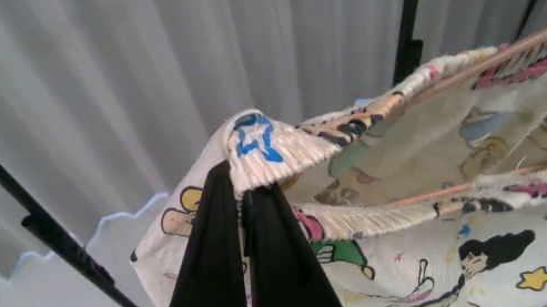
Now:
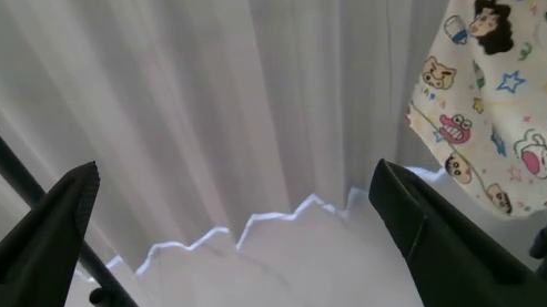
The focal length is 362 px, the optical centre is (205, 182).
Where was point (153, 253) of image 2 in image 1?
[102, 225]
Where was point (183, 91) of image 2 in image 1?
[102, 66]
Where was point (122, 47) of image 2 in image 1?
[37, 29]
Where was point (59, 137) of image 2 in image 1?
out of view
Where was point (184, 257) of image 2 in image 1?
[131, 225]
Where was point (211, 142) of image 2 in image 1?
[136, 112]
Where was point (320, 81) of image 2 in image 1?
[223, 45]
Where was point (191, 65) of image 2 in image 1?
[104, 41]
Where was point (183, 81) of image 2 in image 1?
[100, 57]
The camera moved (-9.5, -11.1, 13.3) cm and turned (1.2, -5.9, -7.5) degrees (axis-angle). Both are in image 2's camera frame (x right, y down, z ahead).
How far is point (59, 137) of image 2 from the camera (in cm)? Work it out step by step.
Match in image 1: out of view, so can't triangulate
Depth by eye ≈ 105.2 cm
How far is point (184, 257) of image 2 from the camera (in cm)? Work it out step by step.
Match in image 1: (131, 225)
Lens distortion: small
With the camera's turn undone = (131, 225) rotated by (-1.2, 5.9, 7.5) degrees = (164, 224)
Parallax in y = 224 − 257 = -33 px
Pixels from centre = 224 − 182 = 42 px
Depth = (focal length × move down − pixels from centre × move ahead) ÷ parallax = (362 × (-11.1) − 42 × 13.3) ÷ (-33) = (-4018.2 − 558.6) ÷ (-33) = -4576.8 ÷ (-33) = 138.7 cm
